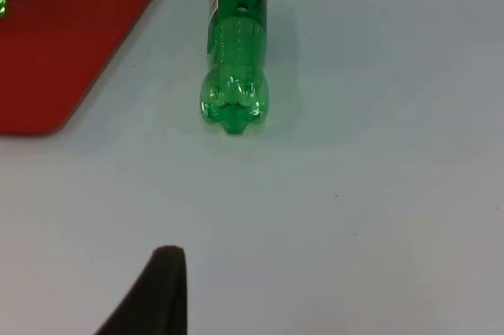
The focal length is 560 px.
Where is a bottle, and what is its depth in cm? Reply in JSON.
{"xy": [234, 92], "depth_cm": 47.5}
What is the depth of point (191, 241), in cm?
43.7
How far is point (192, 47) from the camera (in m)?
0.59
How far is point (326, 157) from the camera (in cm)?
48.4
